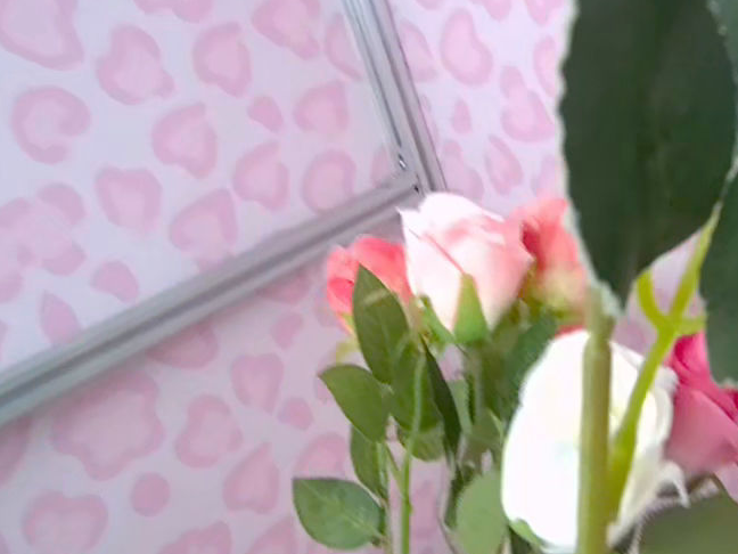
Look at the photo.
estimated 3D distance, the surface at [34, 401] to the surface at [85, 421] (millimeters): 68
farther of the surface at [91, 74] and the surface at [306, 287]: surface at [306, 287]
nearest pick (the surface at [367, 454], the surface at [82, 369]): surface at [367, 454]
distance between the surface at [367, 454] and the surface at [91, 74] (millimeters): 445
spatial distance the surface at [306, 287] to the surface at [82, 369] (millimeters): 228
depth at the surface at [150, 406] (millimeters): 761
camera range to the surface at [85, 421] (millimeters): 733
